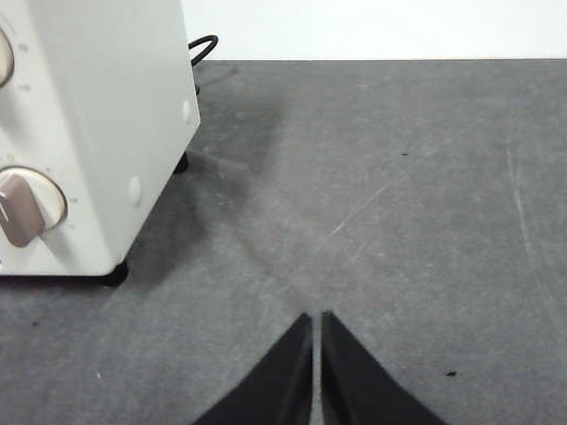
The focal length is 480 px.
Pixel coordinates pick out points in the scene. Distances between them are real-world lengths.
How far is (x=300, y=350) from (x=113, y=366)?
0.190 meters

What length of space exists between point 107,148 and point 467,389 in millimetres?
221

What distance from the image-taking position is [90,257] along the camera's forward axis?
269 mm

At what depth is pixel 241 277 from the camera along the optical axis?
30.9cm

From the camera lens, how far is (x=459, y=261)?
0.311 m

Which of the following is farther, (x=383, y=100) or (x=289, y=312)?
(x=383, y=100)

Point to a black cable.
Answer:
(212,40)

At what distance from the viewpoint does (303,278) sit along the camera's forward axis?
30.5 centimetres

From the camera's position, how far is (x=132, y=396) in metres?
0.242

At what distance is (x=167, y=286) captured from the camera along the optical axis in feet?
1.001

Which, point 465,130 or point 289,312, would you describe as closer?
point 289,312

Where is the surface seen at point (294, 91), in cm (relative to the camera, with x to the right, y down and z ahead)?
(1.3, -14.6, 58.2)

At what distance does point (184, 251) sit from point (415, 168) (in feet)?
0.687

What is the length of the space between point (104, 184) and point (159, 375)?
10.2 centimetres

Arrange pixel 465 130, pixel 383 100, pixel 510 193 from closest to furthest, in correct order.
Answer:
pixel 510 193
pixel 465 130
pixel 383 100

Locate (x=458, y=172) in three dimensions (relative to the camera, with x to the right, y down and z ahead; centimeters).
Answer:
(14.9, -3.4, 40.5)

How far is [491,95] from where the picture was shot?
0.547 m

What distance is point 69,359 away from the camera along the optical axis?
0.864ft
